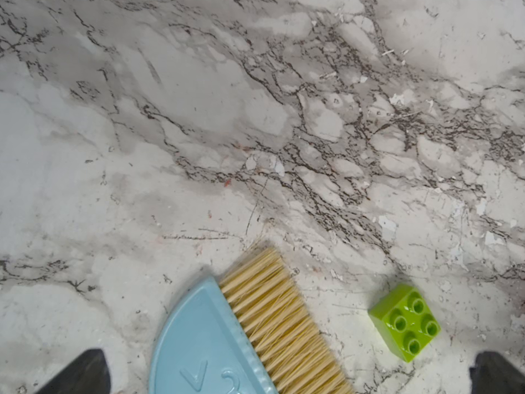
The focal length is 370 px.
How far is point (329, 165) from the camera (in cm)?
26.1
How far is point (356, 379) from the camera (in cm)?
24.5
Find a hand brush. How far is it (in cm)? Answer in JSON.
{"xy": [250, 391], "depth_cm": 22.1}
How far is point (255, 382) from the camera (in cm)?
22.0
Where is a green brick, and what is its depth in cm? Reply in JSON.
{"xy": [402, 317], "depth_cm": 23.5}
